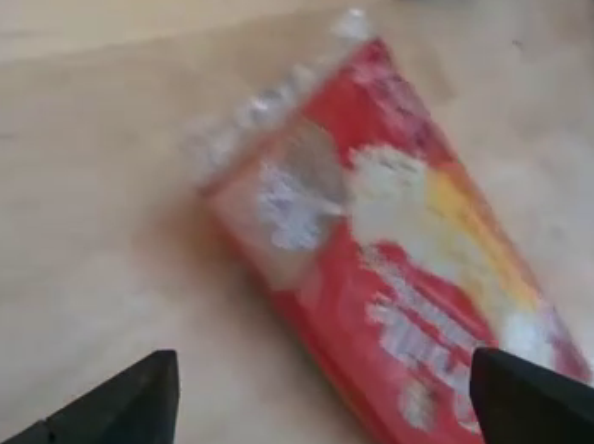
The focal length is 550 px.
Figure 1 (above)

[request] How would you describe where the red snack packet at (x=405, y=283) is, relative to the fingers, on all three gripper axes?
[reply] Head 2.4 cm to the right, 0.4 cm up and 3.7 cm forward.
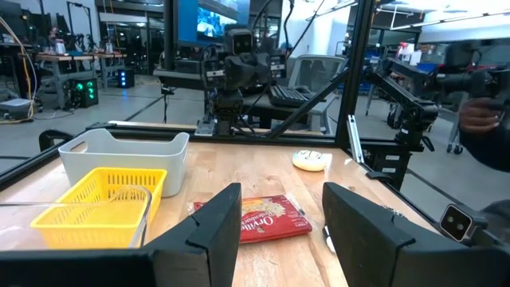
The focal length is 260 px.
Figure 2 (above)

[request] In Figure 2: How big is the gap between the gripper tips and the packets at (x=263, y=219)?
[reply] Roughly 27.9 cm.
